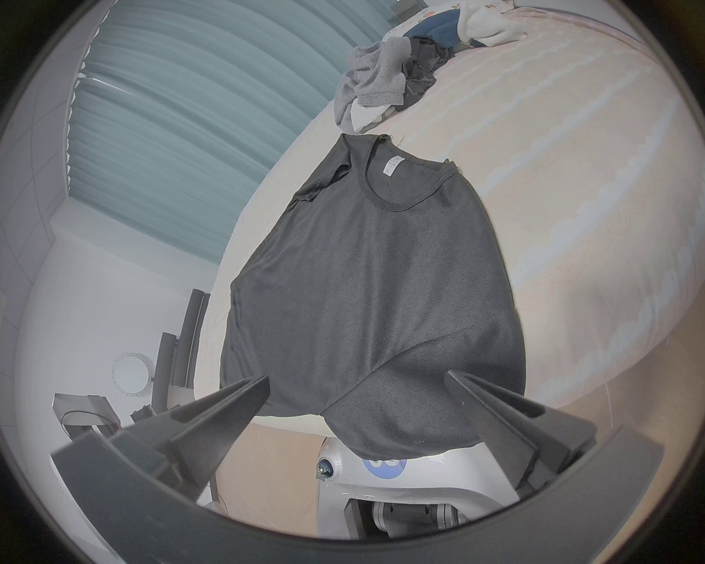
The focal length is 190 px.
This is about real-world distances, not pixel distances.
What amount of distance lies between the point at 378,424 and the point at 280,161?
4.491 feet

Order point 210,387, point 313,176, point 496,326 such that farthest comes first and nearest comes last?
point 210,387, point 313,176, point 496,326

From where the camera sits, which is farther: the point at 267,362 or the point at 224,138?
the point at 224,138

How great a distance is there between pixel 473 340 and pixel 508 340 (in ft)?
0.073

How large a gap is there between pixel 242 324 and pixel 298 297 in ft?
0.740

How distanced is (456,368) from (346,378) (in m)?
0.101

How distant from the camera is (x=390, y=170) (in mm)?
224

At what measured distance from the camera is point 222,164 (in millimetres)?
1309

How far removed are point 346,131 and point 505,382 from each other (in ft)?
1.648

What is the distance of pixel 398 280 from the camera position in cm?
16.5

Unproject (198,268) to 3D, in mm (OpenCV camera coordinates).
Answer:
(-2077, -182, 2133)

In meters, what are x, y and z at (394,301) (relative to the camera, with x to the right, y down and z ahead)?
(0.037, 0.016, 0.160)

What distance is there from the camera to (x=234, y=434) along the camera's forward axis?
56 millimetres

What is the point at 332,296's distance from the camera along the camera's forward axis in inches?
8.60

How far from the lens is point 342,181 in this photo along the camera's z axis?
0.295 meters

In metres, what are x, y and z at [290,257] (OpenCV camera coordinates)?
(-0.109, -0.045, 0.330)

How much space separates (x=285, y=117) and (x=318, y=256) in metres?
1.560

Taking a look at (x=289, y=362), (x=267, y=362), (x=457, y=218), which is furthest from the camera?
(x=267, y=362)

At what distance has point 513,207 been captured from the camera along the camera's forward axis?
0.111m

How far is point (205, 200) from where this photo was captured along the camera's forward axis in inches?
60.99

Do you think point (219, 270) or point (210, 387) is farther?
point (219, 270)

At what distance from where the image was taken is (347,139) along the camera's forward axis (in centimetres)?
32.3

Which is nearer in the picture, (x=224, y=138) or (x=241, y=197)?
(x=224, y=138)
